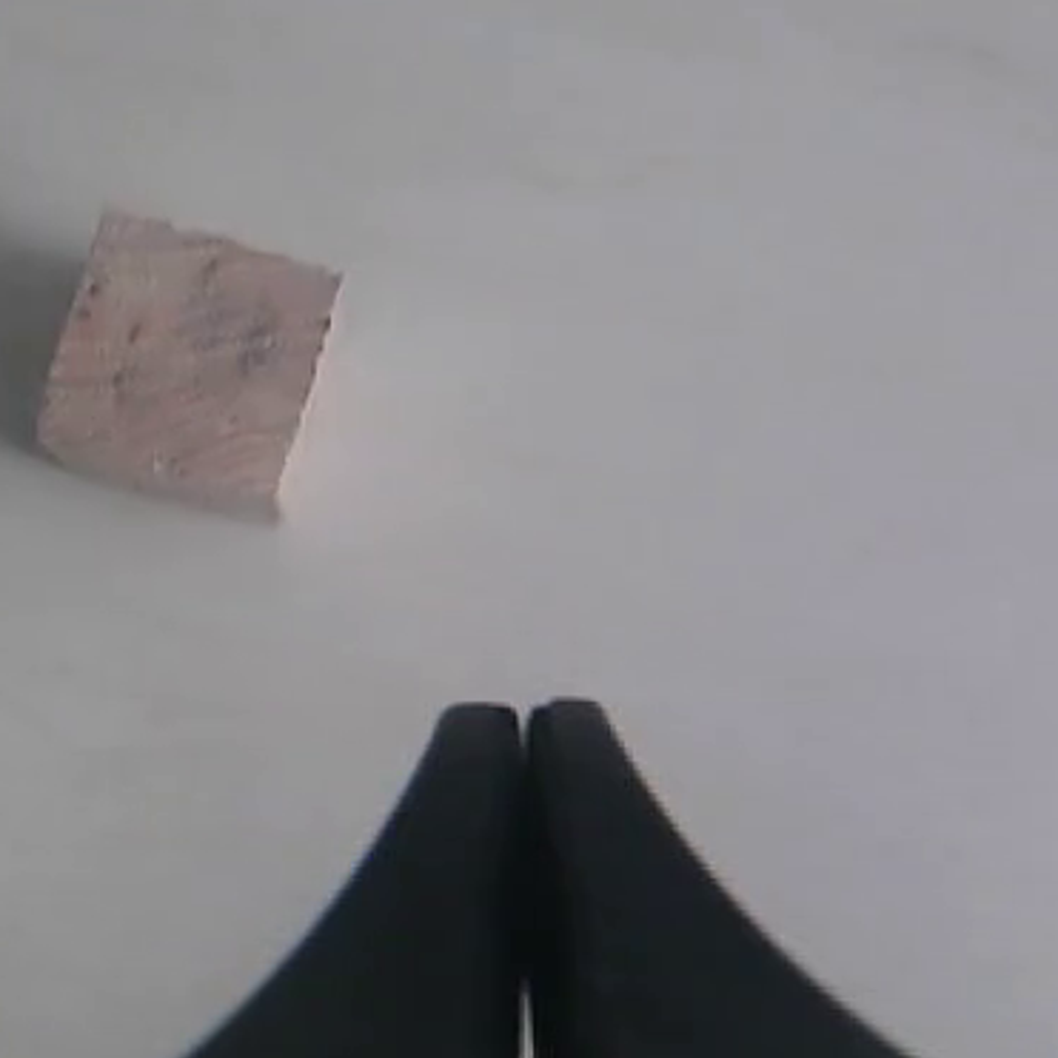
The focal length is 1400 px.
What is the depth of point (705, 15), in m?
0.359
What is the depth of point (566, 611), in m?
0.323
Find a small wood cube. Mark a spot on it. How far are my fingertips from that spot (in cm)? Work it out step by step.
Where the fingertips would meet: at (523, 812), depth ≈ 12.0 cm
Small wood cube: at (198, 332), depth ≈ 27.5 cm
Forward = object depth − fingertip depth = 27.5 − 12.0 = 15.5 cm
Right of the fingertips ≈ -6.1 cm
Down from the fingertips ≈ -5.0 cm
Distance = √(forward² + right² + down²) = √(15.5² + (-6.1)² + (-5.0)²) = 17.4 cm
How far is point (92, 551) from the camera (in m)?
0.313
